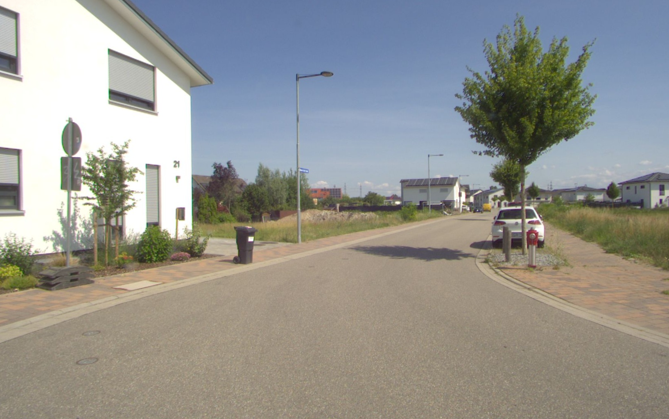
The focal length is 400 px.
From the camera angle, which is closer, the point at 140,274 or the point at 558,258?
the point at 140,274

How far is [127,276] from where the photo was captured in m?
8.56

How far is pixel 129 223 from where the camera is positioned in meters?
11.9

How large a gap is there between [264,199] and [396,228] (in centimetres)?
3780

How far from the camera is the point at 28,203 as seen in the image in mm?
9403

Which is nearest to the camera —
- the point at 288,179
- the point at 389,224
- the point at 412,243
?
the point at 412,243

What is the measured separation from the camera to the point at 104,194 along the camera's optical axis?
946 cm

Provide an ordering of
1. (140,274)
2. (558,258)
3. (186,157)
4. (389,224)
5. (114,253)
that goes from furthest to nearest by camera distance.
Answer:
(389,224)
(186,157)
(558,258)
(114,253)
(140,274)

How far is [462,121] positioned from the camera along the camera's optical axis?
12.7m

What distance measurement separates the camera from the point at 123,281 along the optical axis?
800 centimetres

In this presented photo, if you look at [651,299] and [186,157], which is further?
[186,157]

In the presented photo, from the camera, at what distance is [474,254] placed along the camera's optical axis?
529 inches

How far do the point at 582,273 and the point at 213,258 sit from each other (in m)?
9.42

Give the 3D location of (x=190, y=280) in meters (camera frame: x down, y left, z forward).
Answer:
(1.42, 2.99, 8.34)

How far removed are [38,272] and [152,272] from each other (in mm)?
2318

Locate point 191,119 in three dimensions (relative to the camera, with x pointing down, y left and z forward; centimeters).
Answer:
(-305, 507, 1423)

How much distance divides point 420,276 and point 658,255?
706 centimetres

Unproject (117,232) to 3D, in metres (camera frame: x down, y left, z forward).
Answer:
(0.55, 5.38, 9.95)

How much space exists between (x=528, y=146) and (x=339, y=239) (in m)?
9.52

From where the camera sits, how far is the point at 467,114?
468 inches

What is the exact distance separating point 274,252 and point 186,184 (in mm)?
4011

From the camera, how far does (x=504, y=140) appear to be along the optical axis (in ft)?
37.9

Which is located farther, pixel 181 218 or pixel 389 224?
pixel 389 224
